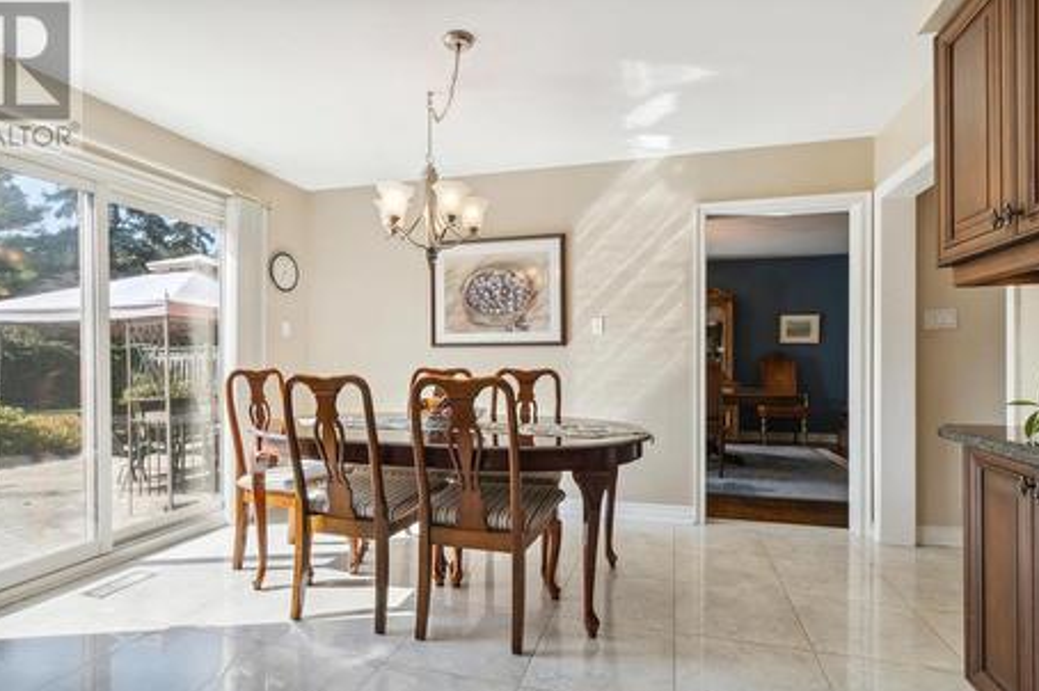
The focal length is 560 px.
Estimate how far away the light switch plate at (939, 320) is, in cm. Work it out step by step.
Edges: (922, 318), (958, 318)
Real span ≈ 20.1 cm
Span in pixels = 958 - 922 = 36 px
Distance from the camera = focal length · real span / span in pixels = 560 · 20.1 / 36 = 312.7 cm
